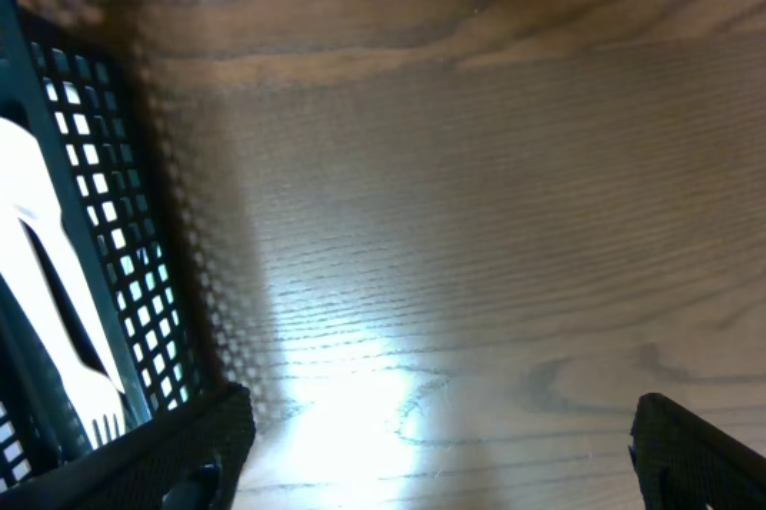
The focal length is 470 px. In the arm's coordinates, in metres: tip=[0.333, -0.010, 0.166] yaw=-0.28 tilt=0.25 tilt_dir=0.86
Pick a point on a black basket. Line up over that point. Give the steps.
Black basket: at (57, 92)
Where the gripper would land: (406, 254)
Gap right in the image ≈ -0.135 m
Gap up in the image ≈ 0.078 m
Image right, in the arm's axes = (cos(yaw), sin(yaw)) = (cos(-0.28), sin(-0.28)) = (0.961, -0.276)
Image up, in the arm's axes = (-sin(yaw), cos(yaw)) = (0.276, 0.961)
Move = gap right * image right + gap up * image up = -0.135 * (0.961, -0.276) + 0.078 * (0.276, 0.961) = (-0.108, 0.112) m
New position = tip + move = (0.333, -0.010) + (-0.108, 0.112) = (0.225, 0.102) m
Length of the move = sqrt((-0.108)^2 + 0.112^2) = 0.156 m
Already lined up (within 0.02 m)? 0.156 >= 0.02, so no
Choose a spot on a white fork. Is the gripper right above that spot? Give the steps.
White fork: at (92, 393)
Where the gripper would land: (406, 254)
Gap right in the image ≈ -0.179 m
Gap up in the image ≈ -0.076 m
Image right, in the arm's axes = (cos(yaw), sin(yaw)) = (cos(-0.28), sin(-0.28)) = (0.961, -0.276)
Image up, in the arm's axes = (-sin(yaw), cos(yaw)) = (0.276, 0.961)
Move = gap right * image right + gap up * image up = -0.179 * (0.961, -0.276) + (-0.076) * (0.276, 0.961) = (-0.193, -0.024) m
New position = tip + move = (0.333, -0.010) + (-0.193, -0.024) = (0.140, -0.034) m
Length of the move = sqrt((-0.193)^2 + (-0.024)^2) = 0.194 m
Lined up (within 0.02 m)? 0.194 >= 0.02, so no
